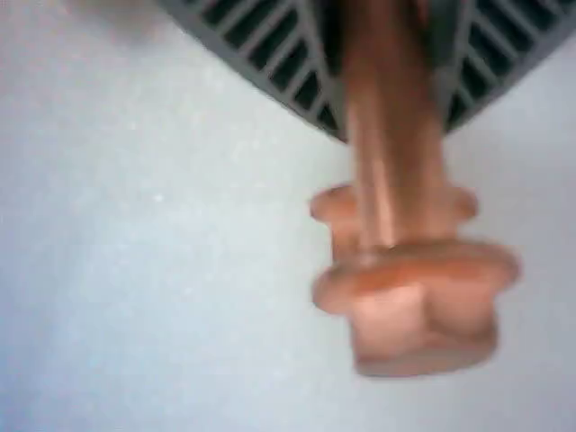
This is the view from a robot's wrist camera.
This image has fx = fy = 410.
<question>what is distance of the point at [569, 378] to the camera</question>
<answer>15.5 centimetres.</answer>
